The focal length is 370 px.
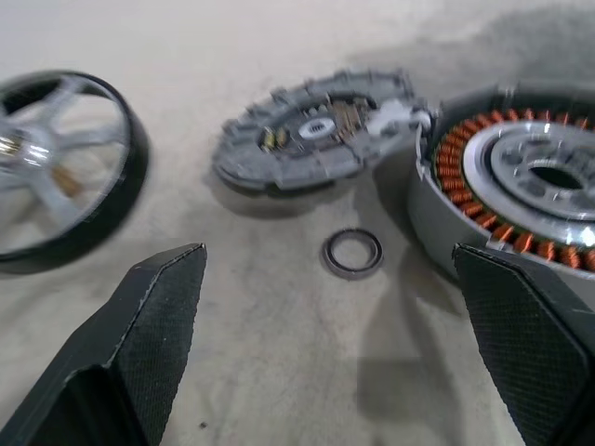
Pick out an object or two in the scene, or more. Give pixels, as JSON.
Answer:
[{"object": "small black O-ring", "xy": [353, 253]}]

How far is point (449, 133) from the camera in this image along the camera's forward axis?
0.14m

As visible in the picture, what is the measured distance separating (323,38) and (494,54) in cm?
10.9

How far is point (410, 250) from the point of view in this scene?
13.1cm

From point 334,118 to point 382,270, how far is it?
0.256ft

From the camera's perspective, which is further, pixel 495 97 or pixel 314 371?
pixel 495 97

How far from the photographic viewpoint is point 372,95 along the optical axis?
0.17 metres

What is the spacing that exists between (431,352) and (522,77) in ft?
0.57

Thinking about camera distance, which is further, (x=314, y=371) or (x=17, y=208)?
(x=17, y=208)

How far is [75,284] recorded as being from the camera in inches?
5.26

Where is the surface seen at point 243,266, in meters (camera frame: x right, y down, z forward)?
(-0.020, 0.015, 0.133)

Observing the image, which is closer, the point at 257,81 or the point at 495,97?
the point at 495,97

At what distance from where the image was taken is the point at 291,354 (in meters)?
0.11

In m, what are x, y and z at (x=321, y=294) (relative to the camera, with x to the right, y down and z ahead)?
(0.008, 0.023, 0.123)

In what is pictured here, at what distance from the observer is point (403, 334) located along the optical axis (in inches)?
4.41

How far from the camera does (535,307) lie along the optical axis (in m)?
0.07

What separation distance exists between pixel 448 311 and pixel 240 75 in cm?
18.1

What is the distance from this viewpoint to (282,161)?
0.15 metres
